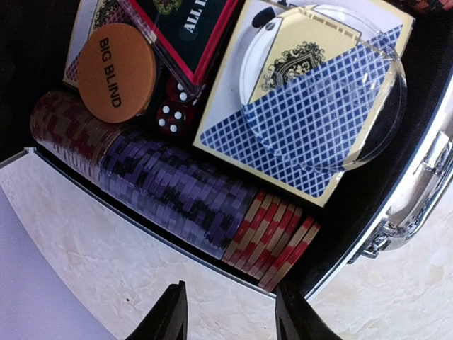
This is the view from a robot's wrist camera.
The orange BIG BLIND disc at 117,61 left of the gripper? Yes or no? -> yes
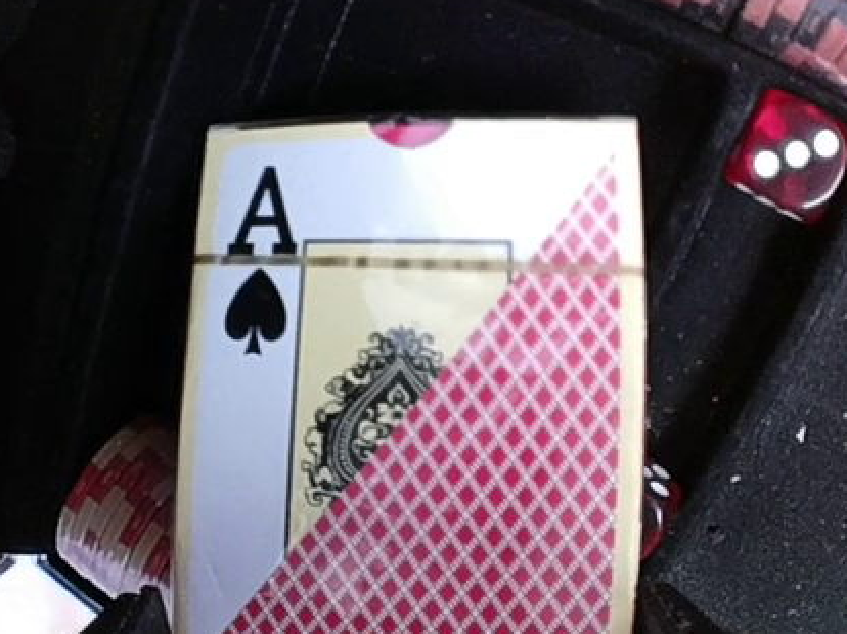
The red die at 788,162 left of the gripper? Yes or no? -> no
